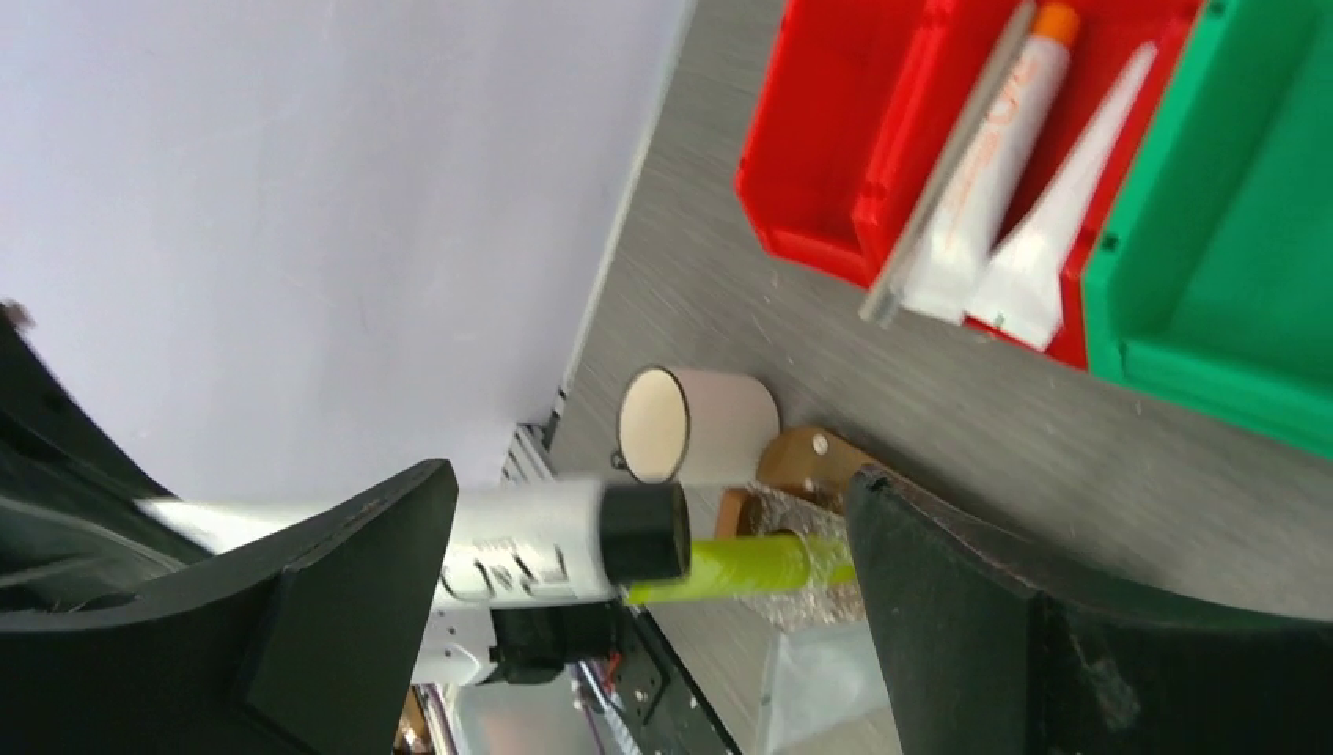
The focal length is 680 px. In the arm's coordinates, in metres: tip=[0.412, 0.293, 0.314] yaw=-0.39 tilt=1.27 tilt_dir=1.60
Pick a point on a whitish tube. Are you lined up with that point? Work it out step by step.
Whitish tube: at (951, 255)
Where the gripper would land if lowered vertically: (1138, 492)
Error right in the image ~ -0.054 m
Error up in the image ~ 0.125 m
Image right, in the arm's axes = (cos(yaw), sin(yaw)) = (cos(-0.39), sin(-0.39)) = (0.925, -0.380)
Image up, in the arm's axes = (-sin(yaw), cos(yaw)) = (0.380, 0.925)
Move = error right * image right + error up * image up = -0.054 * (0.925, -0.380) + 0.125 * (0.380, 0.925) = (-0.002, 0.136) m
Goal = tip + move = (0.412, 0.293) + (-0.002, 0.136) = (0.410, 0.429) m
Distance to move = sqrt((-0.002)**2 + 0.136**2) = 0.136 m
Lined up (within 0.02 m)? 0.136 >= 0.02, so no
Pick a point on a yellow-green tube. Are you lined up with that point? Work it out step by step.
Yellow-green tube: at (775, 562)
Where the gripper would land if lowered vertically: (1138, 492)
Error right in the image ~ -0.139 m
Error up in the image ~ -0.035 m
Image right, in the arm's axes = (cos(yaw), sin(yaw)) = (cos(-0.39), sin(-0.39)) = (0.925, -0.380)
Image up, in the arm's axes = (-sin(yaw), cos(yaw)) = (0.380, 0.925)
Move = error right * image right + error up * image up = -0.139 * (0.925, -0.380) + (-0.035) * (0.380, 0.925) = (-0.142, 0.020) m
Goal = tip + move = (0.412, 0.293) + (-0.142, 0.020) = (0.270, 0.313) m
Distance to move = sqrt((-0.142)**2 + 0.020**2) = 0.143 m
Lined up (within 0.02 m)? 0.143 >= 0.02, so no
